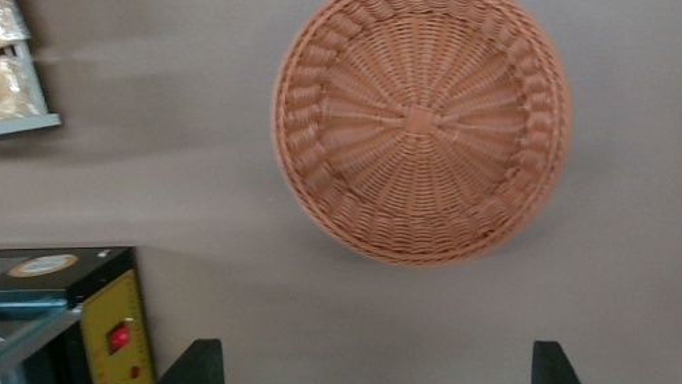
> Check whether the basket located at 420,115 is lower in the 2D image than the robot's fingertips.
no
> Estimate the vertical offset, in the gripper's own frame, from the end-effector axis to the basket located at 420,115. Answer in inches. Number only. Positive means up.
2.1
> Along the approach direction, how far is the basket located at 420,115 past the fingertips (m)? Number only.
0.407
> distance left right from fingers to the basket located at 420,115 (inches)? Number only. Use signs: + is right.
0.6
